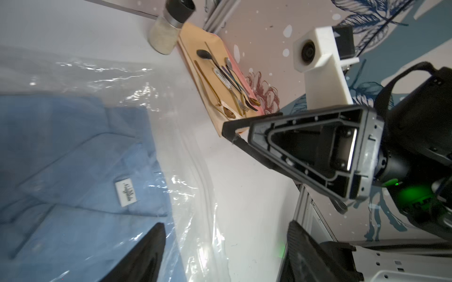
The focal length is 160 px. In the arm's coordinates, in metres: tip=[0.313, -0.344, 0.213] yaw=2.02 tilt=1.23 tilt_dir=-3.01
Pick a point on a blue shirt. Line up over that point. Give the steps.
Blue shirt: pixel (74, 145)
Spot straight below the gripper: (127, 248)
Gap right in the image ≈ -0.106 m
Gap up in the image ≈ 0.099 m
Image right, in the arm's axes = (cos(yaw), sin(yaw)) = (cos(2.02), sin(2.02)) = (-0.434, 0.901)
Image up, in the arm's axes = (-sin(yaw), cos(yaw)) = (-0.901, -0.434)
Move = gap right × image right + gap up × image up = -0.106 × (-0.434, 0.901) + 0.099 × (-0.901, -0.434) = (-0.043, -0.138) m
Goal = tip + move = (0.313, -0.344) + (-0.043, -0.138) = (0.270, -0.482) m
Distance to move = √((-0.043)² + (-0.138)²) = 0.145 m
Lined up before moving (within 0.02 m)? 0.145 ≥ 0.02, so no
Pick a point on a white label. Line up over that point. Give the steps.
White label: pixel (124, 187)
Spot straight below the gripper: (127, 248)
Gap right in the image ≈ -0.032 m
Gap up in the image ≈ 0.068 m
Image right, in the arm's axes = (cos(yaw), sin(yaw)) = (cos(2.02), sin(2.02)) = (-0.434, 0.901)
Image up, in the arm's axes = (-sin(yaw), cos(yaw)) = (-0.901, -0.434)
Move = gap right × image right + gap up × image up = -0.032 × (-0.434, 0.901) + 0.068 × (-0.901, -0.434) = (-0.047, -0.058) m
Goal = tip + move = (0.313, -0.344) + (-0.047, -0.058) = (0.266, -0.402) m
Distance to move = √((-0.047)² + (-0.058)²) = 0.075 m
Lined up before moving (within 0.02 m)? 0.075 ≥ 0.02, so no
